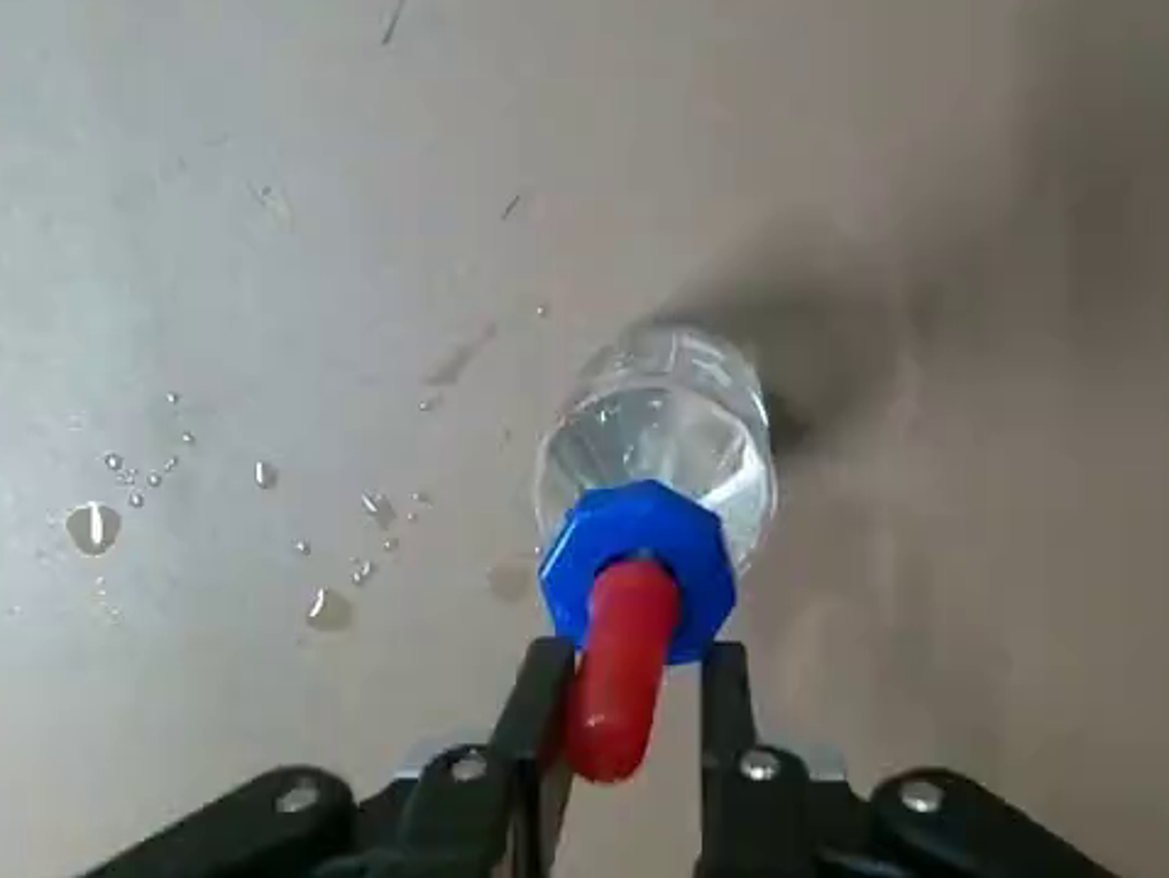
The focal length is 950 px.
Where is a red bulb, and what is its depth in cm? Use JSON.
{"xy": [634, 597], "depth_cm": 15.7}
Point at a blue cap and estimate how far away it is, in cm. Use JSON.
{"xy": [639, 522], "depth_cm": 16.7}
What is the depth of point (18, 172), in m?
0.256
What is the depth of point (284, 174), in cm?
25.6
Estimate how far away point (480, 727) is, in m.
0.300
